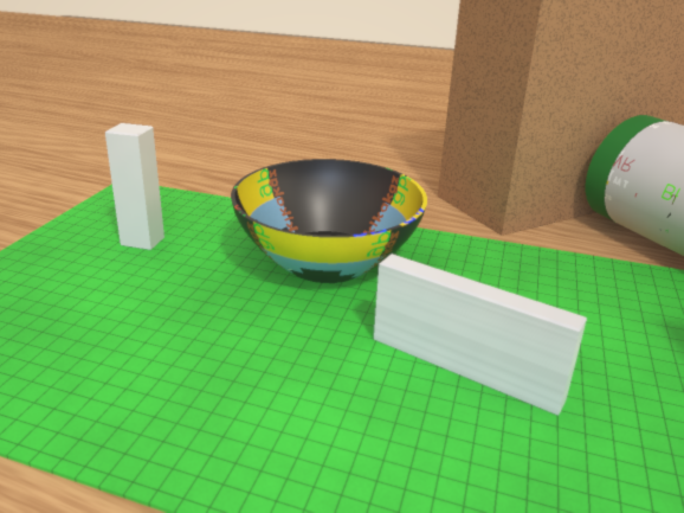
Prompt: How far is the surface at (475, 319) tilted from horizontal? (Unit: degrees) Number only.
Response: 90

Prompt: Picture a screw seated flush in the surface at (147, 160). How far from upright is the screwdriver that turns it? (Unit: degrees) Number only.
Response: 90

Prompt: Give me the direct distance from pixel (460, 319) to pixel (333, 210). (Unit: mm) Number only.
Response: 137

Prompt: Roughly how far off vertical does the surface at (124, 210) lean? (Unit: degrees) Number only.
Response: 0

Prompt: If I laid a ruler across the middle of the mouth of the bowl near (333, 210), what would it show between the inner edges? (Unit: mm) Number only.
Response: 97

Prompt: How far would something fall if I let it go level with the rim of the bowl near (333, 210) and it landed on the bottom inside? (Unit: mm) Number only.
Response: 36

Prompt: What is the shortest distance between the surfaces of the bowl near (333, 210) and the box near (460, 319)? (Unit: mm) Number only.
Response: 17

